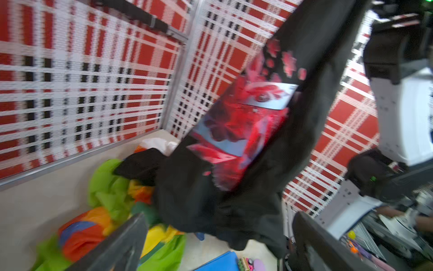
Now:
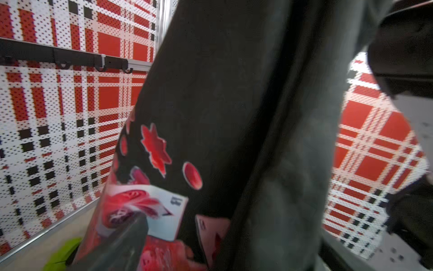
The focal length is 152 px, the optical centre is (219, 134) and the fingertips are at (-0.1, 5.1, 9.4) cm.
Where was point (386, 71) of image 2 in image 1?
[370, 61]
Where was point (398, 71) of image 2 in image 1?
[376, 60]
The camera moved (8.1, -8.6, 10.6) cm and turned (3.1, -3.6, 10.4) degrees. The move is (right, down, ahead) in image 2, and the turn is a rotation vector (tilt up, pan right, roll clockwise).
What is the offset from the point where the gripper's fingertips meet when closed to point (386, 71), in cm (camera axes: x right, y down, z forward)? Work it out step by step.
Match in image 1: (370, 61)
Lens distortion: small, but non-square pixels can throw off triangulation
Depth by eye ≈ 14.0 cm
Right of the camera ≈ 15.5 cm
Down from the camera ≈ -5.4 cm
From the fingertips = (right, down, depth) - fingertips = (15.5, -5.4, 14.0) - (-0.1, 5.1, 9.4) = (15.6, -10.5, 4.6) cm
Is that point where the fingertips would close? no
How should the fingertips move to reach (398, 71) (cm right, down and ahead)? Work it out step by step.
Match in image 1: (376, 60)
Lens distortion: small, but non-square pixels can throw off triangulation
Depth by eye ≈ 13.2 cm
Right of the camera ≈ 15.6 cm
Down from the camera ≈ -5.1 cm
From the fingertips = (right, down, depth) - fingertips = (15.6, -5.1, 13.2) - (-0.1, 5.1, 9.4) = (15.7, -10.2, 3.8) cm
Is that point where the fingertips would close? no
